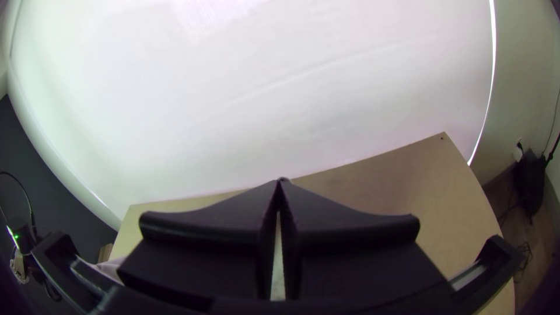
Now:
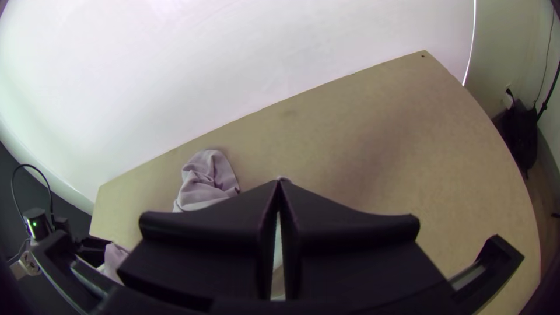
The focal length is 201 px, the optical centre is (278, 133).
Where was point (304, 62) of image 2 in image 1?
[350, 140]
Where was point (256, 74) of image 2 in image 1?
[311, 146]
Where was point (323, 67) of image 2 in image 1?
[363, 144]
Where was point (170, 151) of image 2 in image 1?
[220, 194]
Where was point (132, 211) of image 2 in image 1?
hidden
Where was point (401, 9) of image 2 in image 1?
[430, 97]
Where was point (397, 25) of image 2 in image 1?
[425, 110]
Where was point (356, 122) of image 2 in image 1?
[384, 195]
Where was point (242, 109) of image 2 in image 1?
[293, 171]
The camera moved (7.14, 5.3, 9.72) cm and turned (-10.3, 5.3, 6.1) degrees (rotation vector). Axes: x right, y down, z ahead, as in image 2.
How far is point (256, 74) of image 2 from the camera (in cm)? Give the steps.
Same point in image 1: (311, 146)
Lens distortion: small
Corrected for the turn = (311, 146) rotated by (10.3, -5.3, -6.1) degrees = (292, 107)
Disparity in x = 292 − 256 = 36 px
Pixels from centre = 292 − 278 = 14 px
Depth = (focal length × move right − pixels from centre × move ahead) / disparity = (201 × 7.14 − 14 × 9.72) / 36 = (1435.14 − 136.08) / 36 = 1299.06 / 36 = 36.1 cm
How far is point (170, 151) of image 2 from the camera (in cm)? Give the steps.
Same point in image 1: (220, 194)
Lens distortion: too large to triangulate
Depth ≈ 45.9 cm
